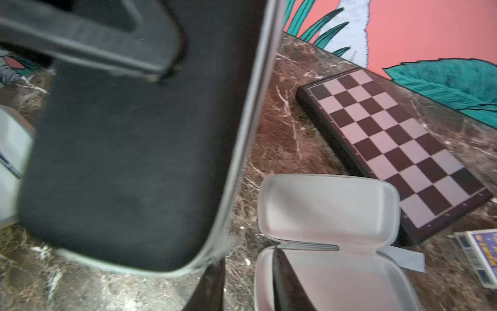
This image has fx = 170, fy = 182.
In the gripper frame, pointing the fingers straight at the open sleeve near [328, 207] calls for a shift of 0.106 m to the right and 0.066 m down.
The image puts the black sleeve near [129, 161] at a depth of 0.054 m.
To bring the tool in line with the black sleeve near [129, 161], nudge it left.
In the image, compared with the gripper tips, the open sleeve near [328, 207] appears higher.
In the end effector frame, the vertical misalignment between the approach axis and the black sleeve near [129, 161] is 0.063 m up.
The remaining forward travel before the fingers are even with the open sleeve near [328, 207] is 0.117 m.
